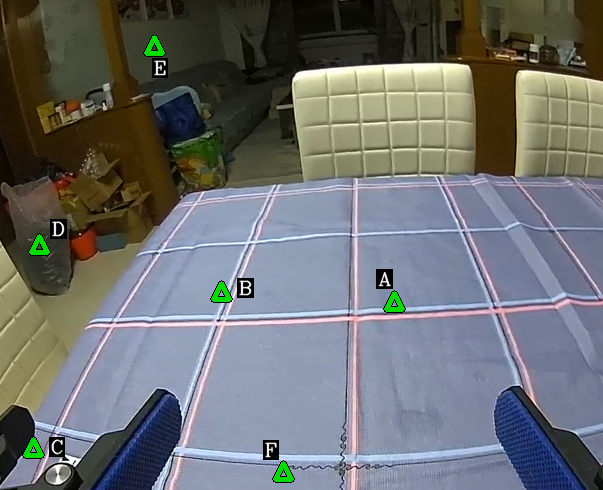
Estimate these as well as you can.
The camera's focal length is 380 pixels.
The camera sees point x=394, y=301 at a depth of 410 mm.
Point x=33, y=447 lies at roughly 293 mm from the camera.
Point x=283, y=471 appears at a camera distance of 261 mm.
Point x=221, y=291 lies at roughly 474 mm from the camera.
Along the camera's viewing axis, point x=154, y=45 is 3662 mm out.
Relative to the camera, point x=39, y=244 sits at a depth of 1932 mm.
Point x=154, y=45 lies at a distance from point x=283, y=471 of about 4491 mm.
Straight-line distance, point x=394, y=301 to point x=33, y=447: 438 mm.
